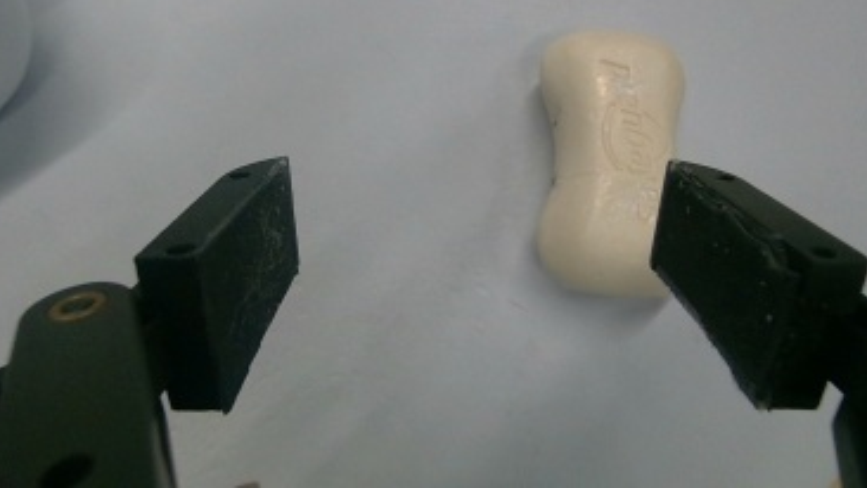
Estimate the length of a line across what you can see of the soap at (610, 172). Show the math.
Real size ~ 8.7 cm
Edge pixels: (609, 294), (613, 34)
Size in pixels = sqrt((613 - 609)**2 + (294 - 34)**2) = 260 px
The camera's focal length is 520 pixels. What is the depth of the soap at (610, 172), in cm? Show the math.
Depth = focal length * real size / size in pixels = 520 * 8.7 / 260 = 17.4 cm
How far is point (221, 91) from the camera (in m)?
0.19
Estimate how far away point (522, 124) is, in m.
0.20
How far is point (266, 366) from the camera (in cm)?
16.5
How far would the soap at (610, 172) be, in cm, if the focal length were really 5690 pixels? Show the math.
Depth = focal length * real size / size in pixels = 5690 * 8.7 / 260 = 190.4 cm
